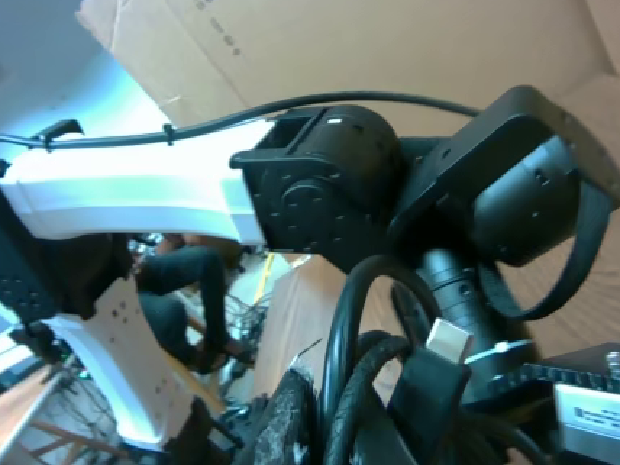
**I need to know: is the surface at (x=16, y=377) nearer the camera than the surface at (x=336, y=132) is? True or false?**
false

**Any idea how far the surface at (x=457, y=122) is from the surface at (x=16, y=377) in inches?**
about 62.7 inches

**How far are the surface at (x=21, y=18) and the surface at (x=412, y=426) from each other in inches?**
about 151.8 inches

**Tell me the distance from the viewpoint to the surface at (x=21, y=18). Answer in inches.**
about 123.6 inches

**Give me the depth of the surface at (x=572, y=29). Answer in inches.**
about 33.4 inches

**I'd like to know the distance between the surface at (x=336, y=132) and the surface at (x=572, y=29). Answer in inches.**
about 33.5 inches

